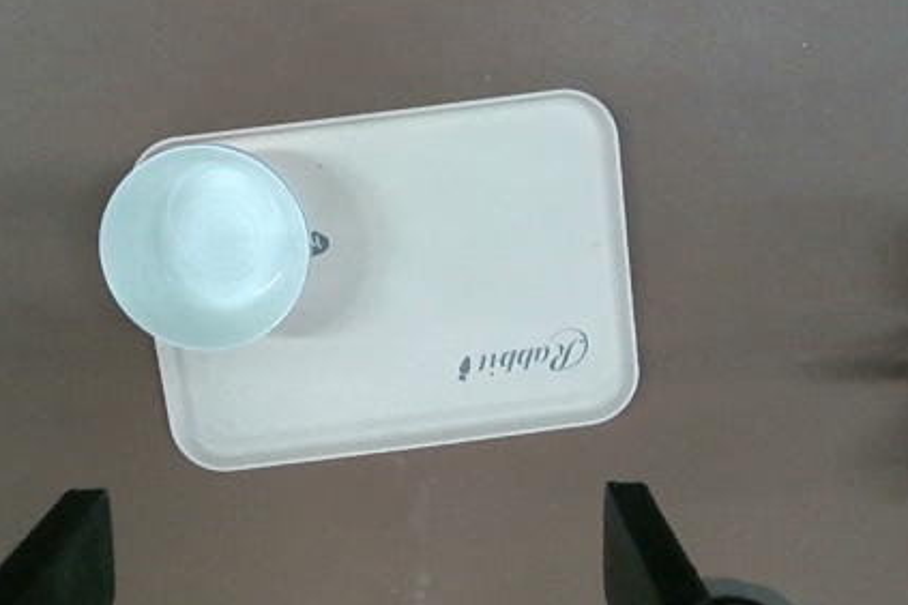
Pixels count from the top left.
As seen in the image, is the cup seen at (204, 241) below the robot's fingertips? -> Nope.
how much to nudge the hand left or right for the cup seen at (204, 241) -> Left: 11.9 centimeters.
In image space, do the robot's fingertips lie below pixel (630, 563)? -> Nope.
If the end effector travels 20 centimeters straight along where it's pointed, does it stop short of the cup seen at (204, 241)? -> Yep.
